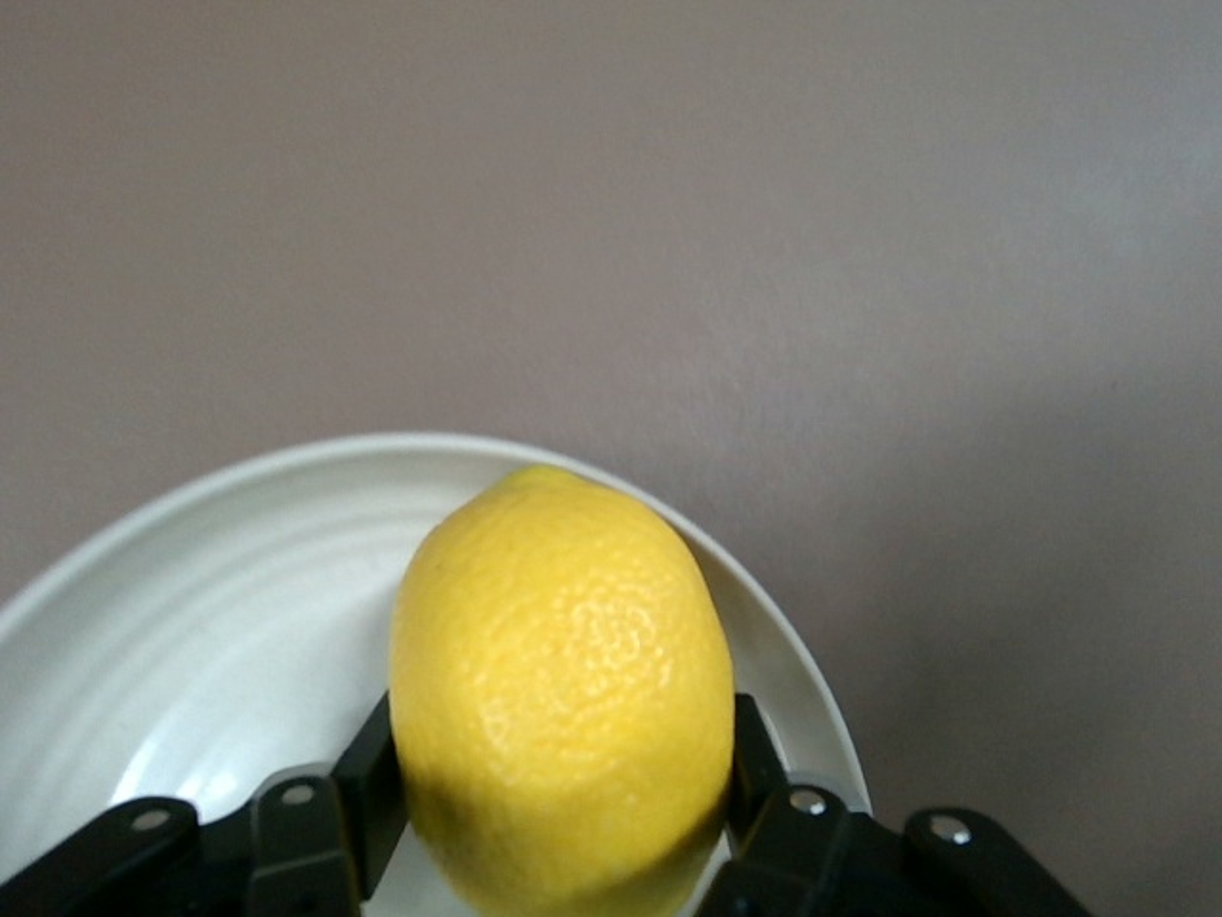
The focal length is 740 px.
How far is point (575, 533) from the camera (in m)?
0.13
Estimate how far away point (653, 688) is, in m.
0.12
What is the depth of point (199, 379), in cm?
17.2
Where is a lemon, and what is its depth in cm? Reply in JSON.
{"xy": [562, 677], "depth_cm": 11.5}
